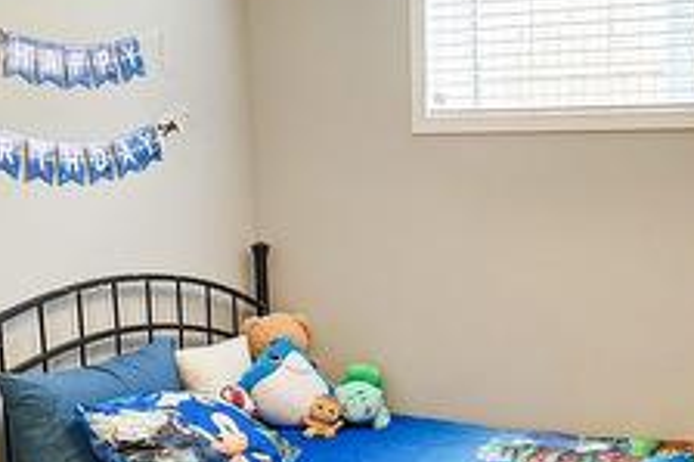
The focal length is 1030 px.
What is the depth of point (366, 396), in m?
3.628
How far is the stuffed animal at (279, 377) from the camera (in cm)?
351.2
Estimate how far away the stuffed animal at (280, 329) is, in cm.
380.1
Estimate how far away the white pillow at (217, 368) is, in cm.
341.9
